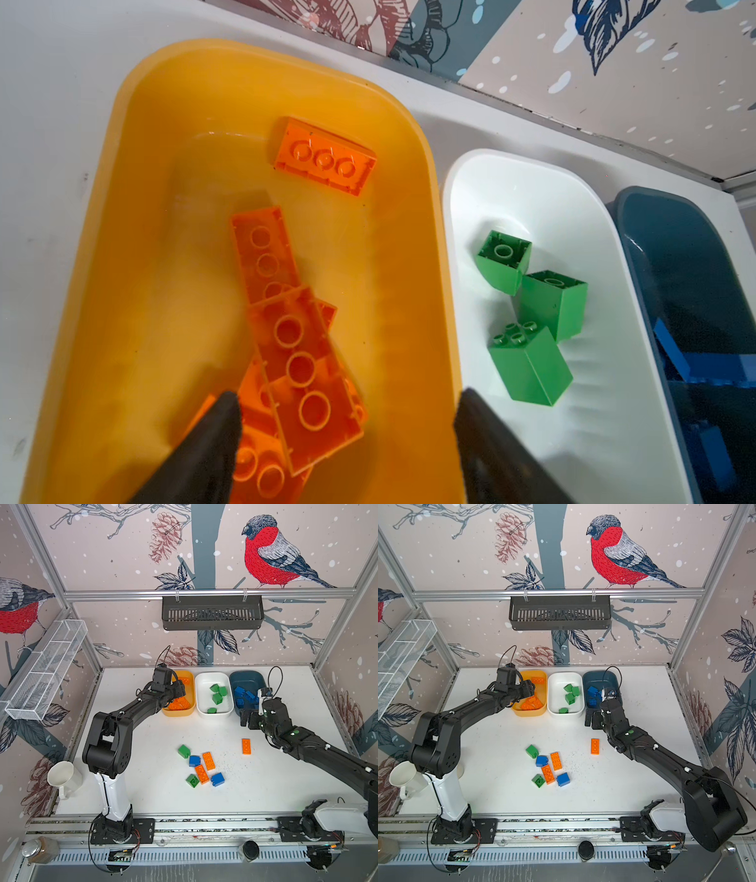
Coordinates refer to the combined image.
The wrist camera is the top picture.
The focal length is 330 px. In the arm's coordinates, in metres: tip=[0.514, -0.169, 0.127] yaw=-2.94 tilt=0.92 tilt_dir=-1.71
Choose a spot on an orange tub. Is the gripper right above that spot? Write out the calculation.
Orange tub: pixel (162, 183)
Spot straight below the gripper: (285, 387)
Offset right in the image ≈ -0.070 m
Offset up in the image ≈ 0.098 m
Image right, in the arm's axes = (cos(yaw), sin(yaw)) = (cos(-2.94), sin(-2.94)) = (-0.980, -0.200)
Image up, in the arm's axes = (-sin(yaw), cos(yaw)) = (0.200, -0.980)
Move = offset right · image right + offset up · image up = -0.070 · (-0.980, -0.200) + 0.098 · (0.200, -0.980) = (0.088, -0.082) m
Target = tip + move = (0.514, -0.169) + (0.088, -0.082) = (0.602, -0.251) m
Length of the move = √(0.088² + (-0.082)²) = 0.120 m
Lined up (within 0.02 m)? 0.120 ≥ 0.02, so no
